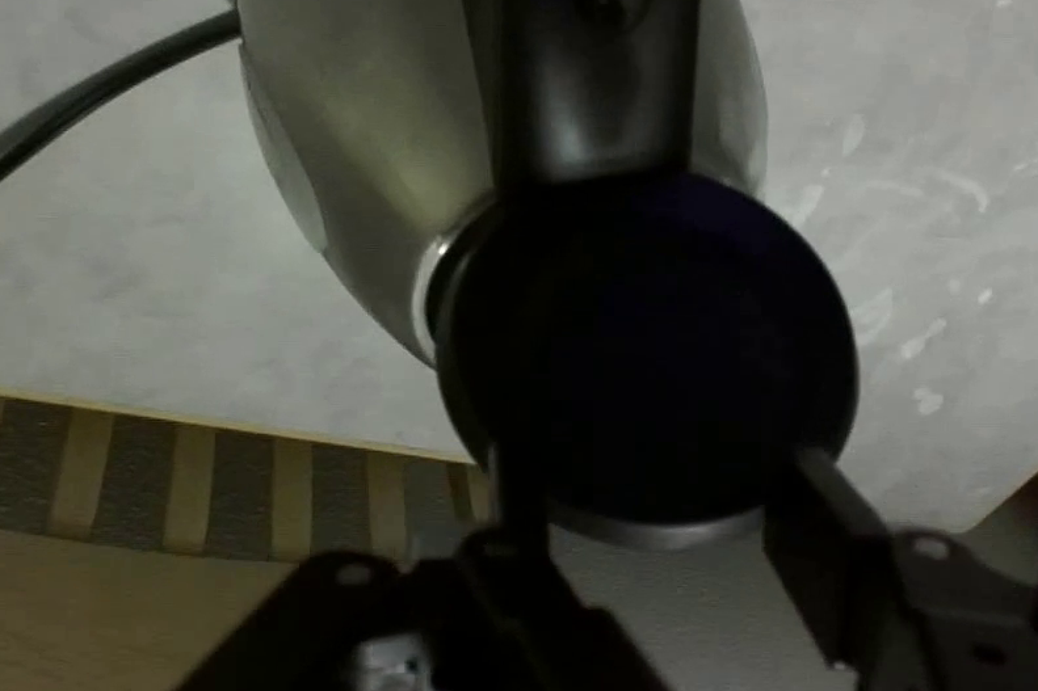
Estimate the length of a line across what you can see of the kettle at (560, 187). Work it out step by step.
True span ≈ 12.2 cm
Edge pixels: (334, 269), (766, 114)
Span in the image = sqrt((766 - 334)^2 + (269 - 114)^2) = 459 px
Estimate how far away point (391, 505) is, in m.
0.642
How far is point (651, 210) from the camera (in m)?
0.197
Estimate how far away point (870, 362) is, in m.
0.650
